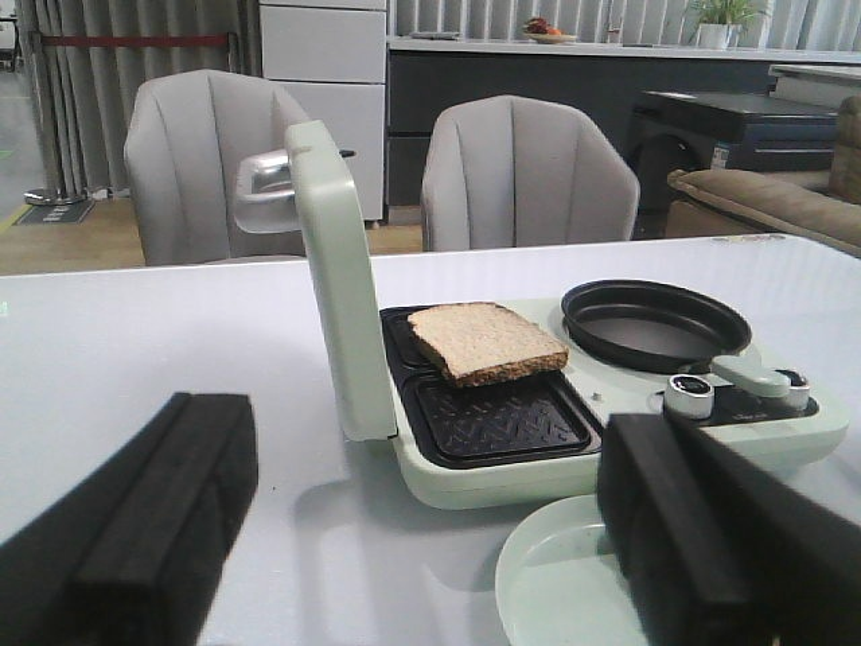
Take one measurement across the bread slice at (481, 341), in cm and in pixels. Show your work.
Real span ≈ 10.8 cm
Edge pixels: (421, 351), (543, 331)
Apparent span = √((543 - 421)² + (351 - 331)²) = 124 px
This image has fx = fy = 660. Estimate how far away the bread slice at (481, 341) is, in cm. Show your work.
Distance from the camera = focal length × real span / apparent span = 660 × 10.8 / 124 = 57.5 cm
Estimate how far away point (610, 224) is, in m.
1.42
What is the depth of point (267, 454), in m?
0.52
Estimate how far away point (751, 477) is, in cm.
8.2
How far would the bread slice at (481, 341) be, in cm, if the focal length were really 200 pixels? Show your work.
Distance from the camera = focal length × real span / apparent span = 200 × 10.8 / 124 = 17.4 cm
